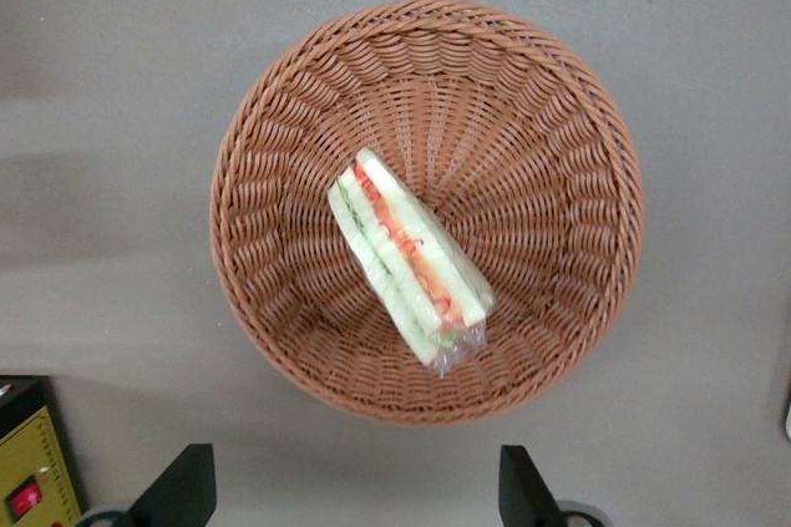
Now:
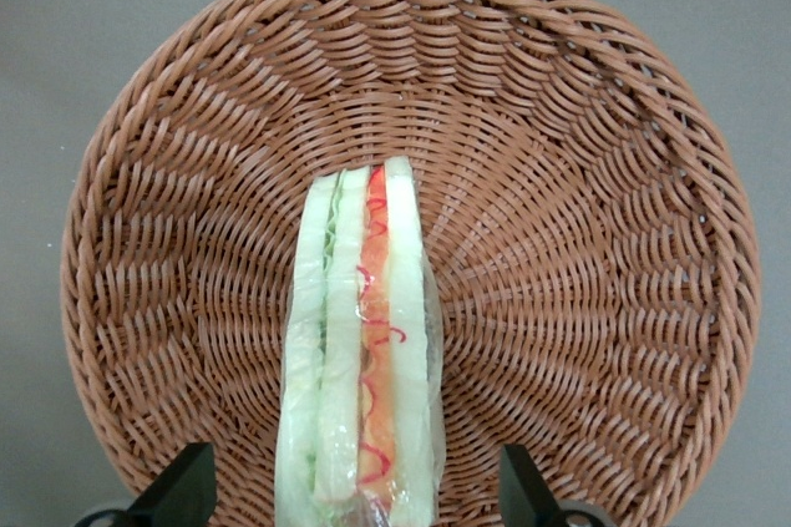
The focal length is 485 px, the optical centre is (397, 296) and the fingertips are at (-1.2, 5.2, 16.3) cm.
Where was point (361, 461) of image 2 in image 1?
[437, 308]
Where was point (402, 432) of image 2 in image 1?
[446, 283]
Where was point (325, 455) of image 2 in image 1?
[419, 315]
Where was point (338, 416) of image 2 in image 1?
[413, 295]
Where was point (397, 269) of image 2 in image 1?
[398, 210]
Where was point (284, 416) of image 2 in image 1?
[392, 313]
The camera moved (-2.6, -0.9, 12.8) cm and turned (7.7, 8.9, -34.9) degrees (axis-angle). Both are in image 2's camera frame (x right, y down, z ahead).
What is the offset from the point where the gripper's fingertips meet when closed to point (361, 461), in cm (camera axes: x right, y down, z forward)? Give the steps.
Same point in image 1: (437, 308)
Lens distortion: small
With the camera's turn undone = (437, 308) rotated by (-7.7, -8.9, 34.9) degrees = (332, 369)
Parallax in y = 369 - 461 = -92 px
Pixels from centre = 369 - 296 = 73 px
Depth = (focal length · move down - pixels from centre · move ahead) / parallax = (485 · (-0.9) - 73 · 12.8) / (-92) = (-436.5 - 934.4) / (-92) = -1370.9 / (-92) = 14.9 cm
Right of the camera = (x - centre x) · depth / focal length = (361 - 397) · 14.9 / 485 = -1.1 cm
Down from the camera = (y - centre y) · depth / focal length = (461 - 296) · 14.9 / 485 = 5.1 cm
From the fingertips = (right, down, depth) - fingertips = (-1.1, 5.1, 14.9) - (-1.2, 5.2, 16.3) = (0.1, -0.1, -1.4) cm
Is that point where the fingertips would close? yes
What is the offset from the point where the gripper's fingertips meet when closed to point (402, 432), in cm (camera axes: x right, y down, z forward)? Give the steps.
Same point in image 1: (446, 283)
Lens distortion: small
With the camera's turn undone = (446, 283) rotated by (-7.7, -8.9, 34.9) degrees = (354, 353)
Parallax in y = 353 - 432 = -79 px
Pixels from centre = 353 - 296 = 57 px
Depth = (focal length · move down - pixels from centre · move ahead) / parallax = (485 · (-0.9) - 57 · 12.8) / (-79) = (-436.5 - 729.6) / (-79) = -1166.1 / (-79) = 14.8 cm
Right of the camera = (x - centre x) · depth / focal length = (402 - 397) · 14.8 / 485 = 0.2 cm
Down from the camera = (y - centre y) · depth / focal length = (432 - 296) · 14.8 / 485 = 4.2 cm
From the fingertips = (right, down, depth) - fingertips = (0.2, 4.2, 14.8) - (-1.2, 5.2, 16.3) = (1.4, -1.0, -1.5) cm
Is that point where the fingertips would close? maybe
